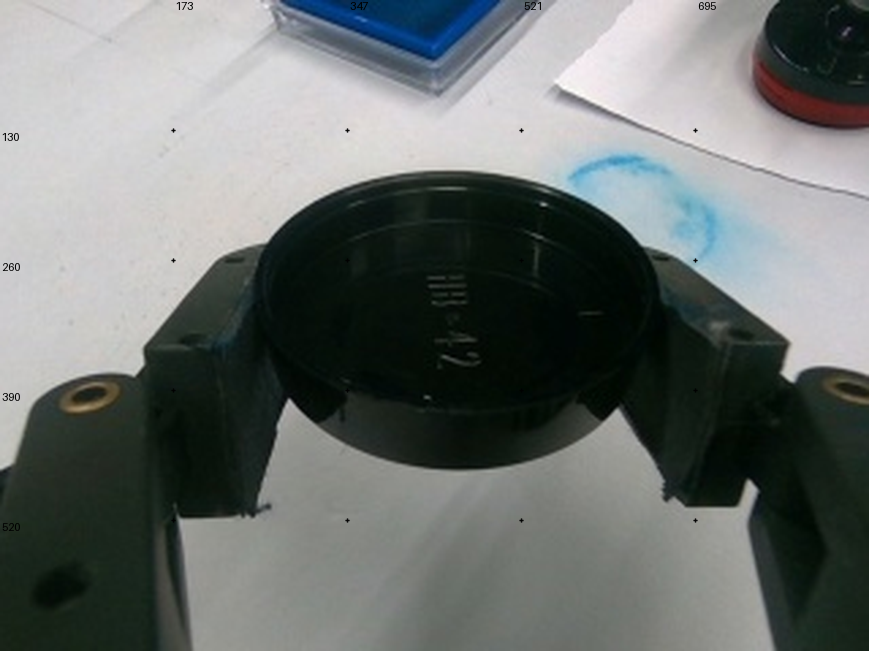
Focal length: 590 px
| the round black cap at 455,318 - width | 57 millimetres |
